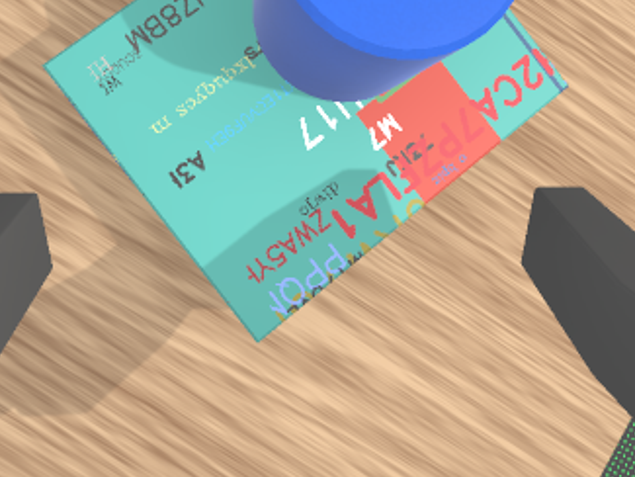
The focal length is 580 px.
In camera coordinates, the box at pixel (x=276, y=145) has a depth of 5.8 in.
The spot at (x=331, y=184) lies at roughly 5.9 in from the camera.
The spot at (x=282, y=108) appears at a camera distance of 5.7 in.
